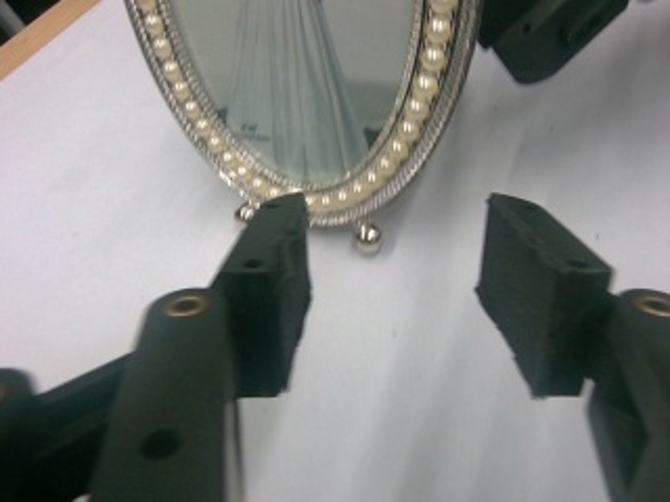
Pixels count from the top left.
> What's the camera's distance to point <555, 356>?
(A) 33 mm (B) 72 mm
(B)
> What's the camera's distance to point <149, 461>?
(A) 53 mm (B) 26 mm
(A)
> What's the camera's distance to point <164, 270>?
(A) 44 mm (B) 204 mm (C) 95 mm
(B)
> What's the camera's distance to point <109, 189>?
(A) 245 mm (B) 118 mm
(A)
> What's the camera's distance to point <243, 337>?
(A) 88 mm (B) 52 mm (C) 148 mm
(A)
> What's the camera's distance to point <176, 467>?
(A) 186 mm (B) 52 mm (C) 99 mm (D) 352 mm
(B)
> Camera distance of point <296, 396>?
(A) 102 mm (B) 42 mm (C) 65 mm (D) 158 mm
(D)
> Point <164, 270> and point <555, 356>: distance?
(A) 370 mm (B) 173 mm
(B)
